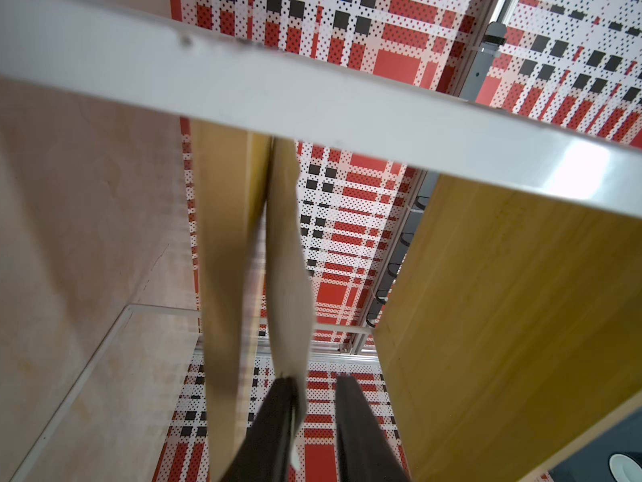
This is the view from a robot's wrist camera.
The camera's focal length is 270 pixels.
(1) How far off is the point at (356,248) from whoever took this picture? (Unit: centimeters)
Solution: Approx. 64.1 cm.
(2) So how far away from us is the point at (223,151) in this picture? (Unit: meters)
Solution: Approx. 0.052 m.
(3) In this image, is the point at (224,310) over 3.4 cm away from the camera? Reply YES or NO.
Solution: YES.
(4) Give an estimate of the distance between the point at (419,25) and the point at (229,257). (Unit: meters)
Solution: Approx. 0.497 m.
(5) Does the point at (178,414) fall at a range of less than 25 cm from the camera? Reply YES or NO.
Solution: NO.
